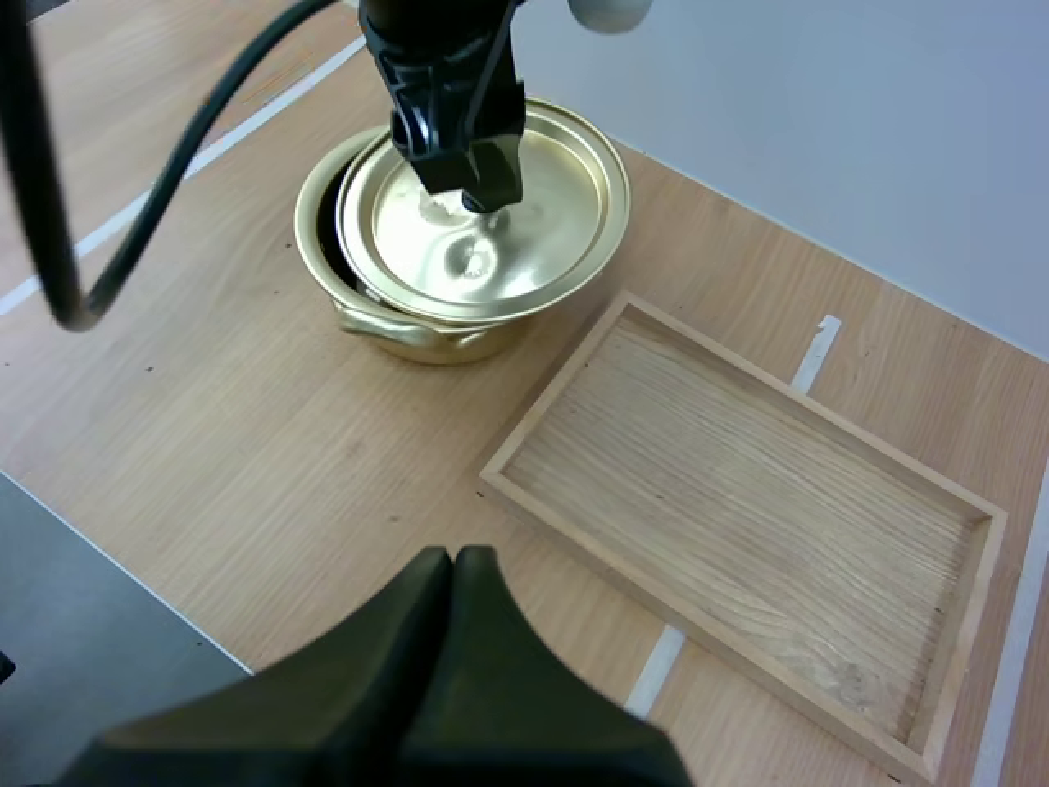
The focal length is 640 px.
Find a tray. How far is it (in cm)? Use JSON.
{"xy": [771, 491], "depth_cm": 37.3}
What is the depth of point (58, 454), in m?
0.35
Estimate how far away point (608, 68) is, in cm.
47.2
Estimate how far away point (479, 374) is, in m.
0.40
